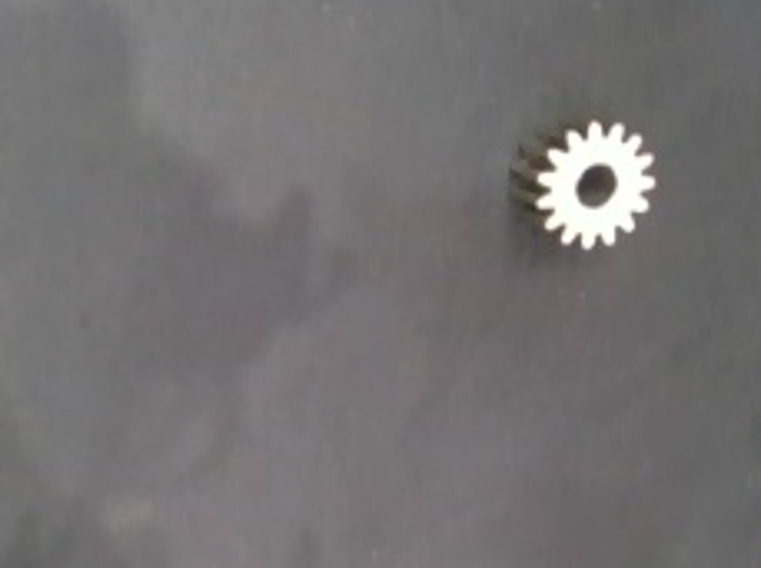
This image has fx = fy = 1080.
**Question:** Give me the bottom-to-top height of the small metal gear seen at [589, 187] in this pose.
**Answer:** approximately 2.4 cm

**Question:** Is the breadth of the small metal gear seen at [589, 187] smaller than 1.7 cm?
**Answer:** no

